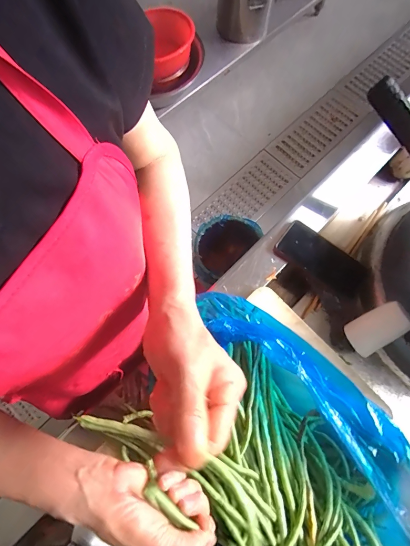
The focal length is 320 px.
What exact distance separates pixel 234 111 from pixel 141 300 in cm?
167.2

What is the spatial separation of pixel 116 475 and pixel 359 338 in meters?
0.41

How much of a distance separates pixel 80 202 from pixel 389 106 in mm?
476

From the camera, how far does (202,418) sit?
217 mm

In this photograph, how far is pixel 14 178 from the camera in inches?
6.93

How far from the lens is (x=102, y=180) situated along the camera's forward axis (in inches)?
8.87

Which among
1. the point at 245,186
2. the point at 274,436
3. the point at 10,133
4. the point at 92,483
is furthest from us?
the point at 245,186

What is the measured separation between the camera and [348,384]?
16.49 inches

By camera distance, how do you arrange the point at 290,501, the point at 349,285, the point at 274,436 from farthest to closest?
the point at 349,285, the point at 274,436, the point at 290,501

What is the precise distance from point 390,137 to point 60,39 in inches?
24.60

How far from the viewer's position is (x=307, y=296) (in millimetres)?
589

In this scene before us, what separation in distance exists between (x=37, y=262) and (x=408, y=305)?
0.54m

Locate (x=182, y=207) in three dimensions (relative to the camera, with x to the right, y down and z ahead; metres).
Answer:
(-0.026, -0.074, 0.355)

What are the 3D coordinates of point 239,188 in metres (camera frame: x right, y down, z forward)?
(0.171, -0.412, 1.542)

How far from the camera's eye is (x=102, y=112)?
0.757 feet

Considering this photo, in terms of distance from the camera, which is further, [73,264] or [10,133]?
[73,264]

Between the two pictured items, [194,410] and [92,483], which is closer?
[194,410]

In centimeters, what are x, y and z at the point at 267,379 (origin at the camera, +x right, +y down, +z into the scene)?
(9.2, 15.9, 46.8)

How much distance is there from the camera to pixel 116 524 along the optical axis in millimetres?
280

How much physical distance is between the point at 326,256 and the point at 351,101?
1454 mm

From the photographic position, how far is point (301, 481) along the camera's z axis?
40.1 centimetres

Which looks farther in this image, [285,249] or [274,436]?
[285,249]

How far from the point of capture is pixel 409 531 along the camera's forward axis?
34.8cm
